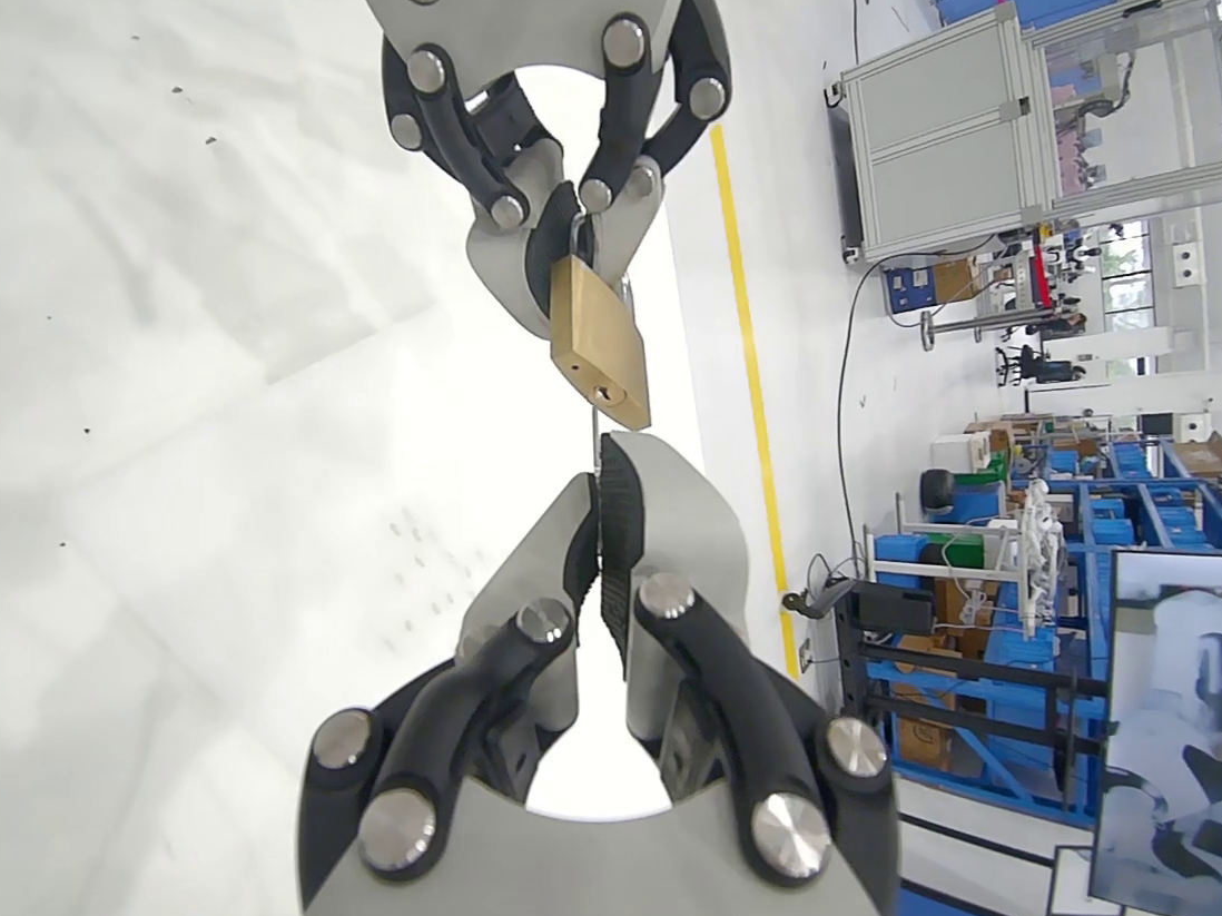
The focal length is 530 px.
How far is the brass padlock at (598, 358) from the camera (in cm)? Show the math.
True size ≈ 4.0 cm
Opposite edges: (590, 268), (603, 411)
Size in the image = √((603 - 590)² + (411 - 268)²) = 144 px
Distance = focal length · true size / size in the image = 530 · 4.0 / 144 = 14.7 cm
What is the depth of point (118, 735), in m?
0.200
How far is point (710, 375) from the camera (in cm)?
180.8
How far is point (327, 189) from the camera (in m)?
0.260
